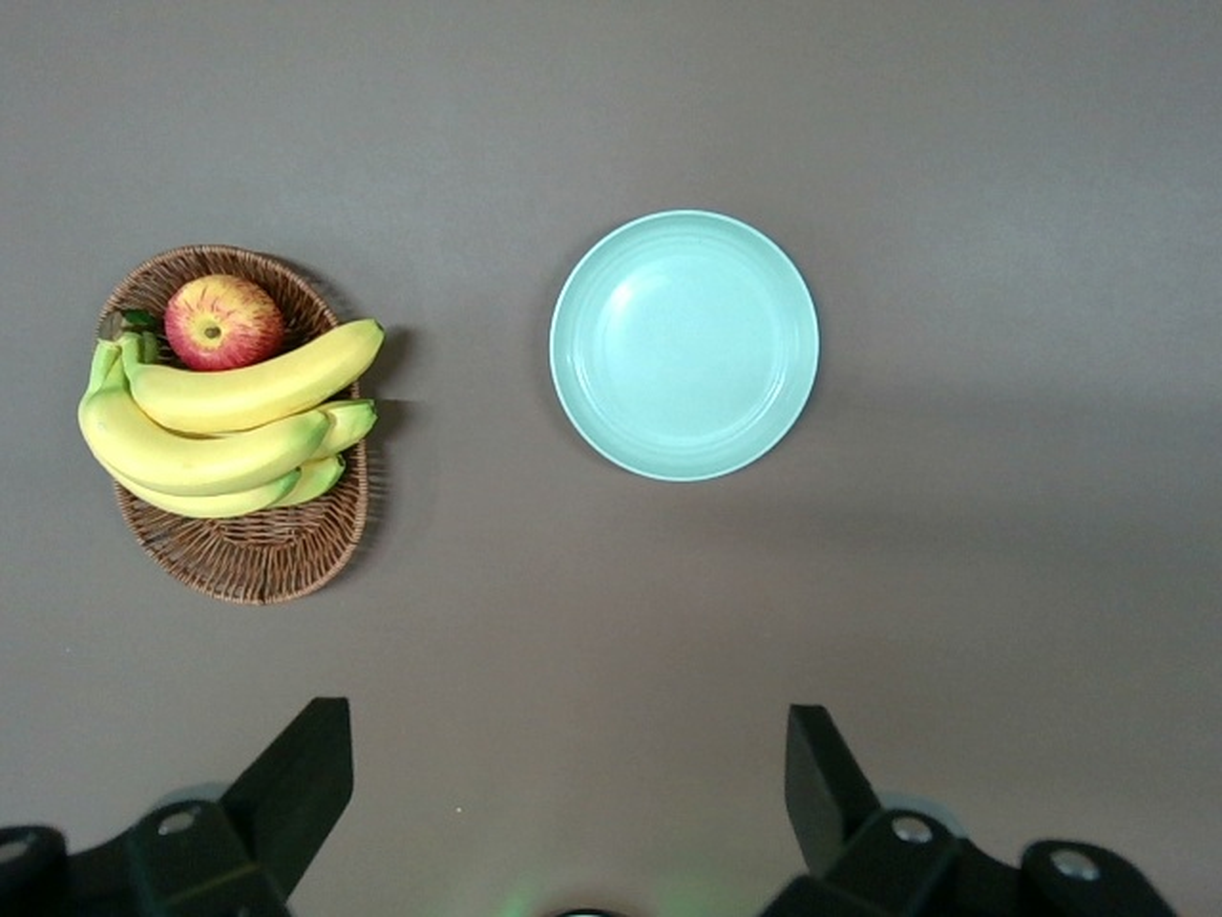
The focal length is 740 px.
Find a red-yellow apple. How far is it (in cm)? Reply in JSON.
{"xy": [222, 319], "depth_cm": 51.0}
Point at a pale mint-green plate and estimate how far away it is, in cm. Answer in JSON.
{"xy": [684, 325], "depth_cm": 56.5}
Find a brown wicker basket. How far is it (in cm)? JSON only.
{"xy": [270, 554], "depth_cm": 61.0}
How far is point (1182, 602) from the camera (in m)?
0.603
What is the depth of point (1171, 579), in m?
0.599
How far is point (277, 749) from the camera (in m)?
0.126
